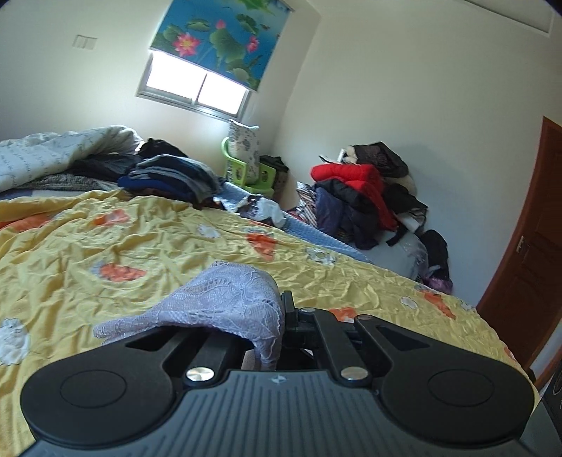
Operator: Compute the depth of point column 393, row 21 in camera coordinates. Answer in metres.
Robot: The depth is 1.89 metres.
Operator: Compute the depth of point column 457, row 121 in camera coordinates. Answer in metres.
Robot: The depth is 1.70 metres.
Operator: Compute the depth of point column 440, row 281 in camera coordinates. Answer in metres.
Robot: The depth is 1.67 metres.
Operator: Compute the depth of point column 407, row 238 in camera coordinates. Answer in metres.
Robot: The depth is 1.71 metres.
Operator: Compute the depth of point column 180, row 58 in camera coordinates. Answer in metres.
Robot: The depth is 1.70 metres.
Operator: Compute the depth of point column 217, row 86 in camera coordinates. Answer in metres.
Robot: The depth is 2.13 metres.
